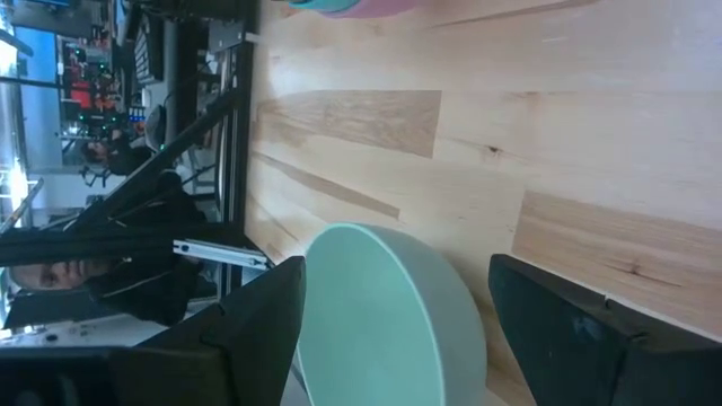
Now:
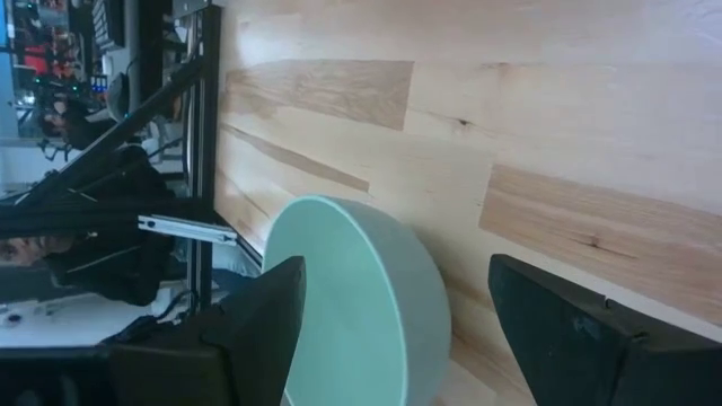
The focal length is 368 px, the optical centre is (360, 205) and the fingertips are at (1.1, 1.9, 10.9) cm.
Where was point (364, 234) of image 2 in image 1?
[397, 259]
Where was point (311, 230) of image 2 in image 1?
[345, 256]
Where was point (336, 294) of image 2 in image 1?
[369, 320]
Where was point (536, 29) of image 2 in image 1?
[564, 59]
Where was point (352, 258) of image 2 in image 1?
[385, 282]
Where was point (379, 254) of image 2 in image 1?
[412, 278]
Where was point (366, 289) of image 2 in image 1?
[398, 315]
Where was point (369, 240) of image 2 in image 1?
[402, 265]
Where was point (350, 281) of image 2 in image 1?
[383, 307]
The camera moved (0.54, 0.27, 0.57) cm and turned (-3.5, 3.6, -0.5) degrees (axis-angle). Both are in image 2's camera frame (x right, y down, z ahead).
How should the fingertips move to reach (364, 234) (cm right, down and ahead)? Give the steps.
Same point in image 1: (397, 259)
Lens distortion: small
With the camera's turn undone = (397, 259) rotated by (3.5, -3.6, 0.5) degrees = (373, 236)
Parallax in x = 373 − 364 = 9 px, too small to triangulate
Depth by eye ≈ 17.1 cm
Right of the camera = (x − centre x) × depth ÷ focal length = (364 − 360) × 17.1 ÷ 368 = 0.2 cm
Down from the camera = (y − centre y) × depth ÷ focal length = (234 − 205) × 17.1 ÷ 368 = 1.3 cm
Offset = (right, down, depth) − fingertips = (0.2, 1.3, 17.1) − (1.1, 1.9, 10.9) = (-0.9, -0.6, 6.2) cm
Is that point where the fingertips would close? no
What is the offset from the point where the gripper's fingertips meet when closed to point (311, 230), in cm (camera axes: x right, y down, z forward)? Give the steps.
Same point in image 1: (345, 256)
Lens distortion: small, but the shift is too small to rely on once the turn is undone
Depth by eye ≈ 24.6 cm
Right of the camera = (x − centre x) × depth ÷ focal length = (311 − 360) × 24.6 ÷ 368 = -3.3 cm
Down from the camera = (y − centre y) × depth ÷ focal length = (230 − 205) × 24.6 ÷ 368 = 1.7 cm
Offset = (right, down, depth) − fingertips = (-3.3, 1.7, 24.6) − (1.1, 1.9, 10.9) = (-4.4, -0.2, 13.7) cm
Is that point where the fingertips would close? no
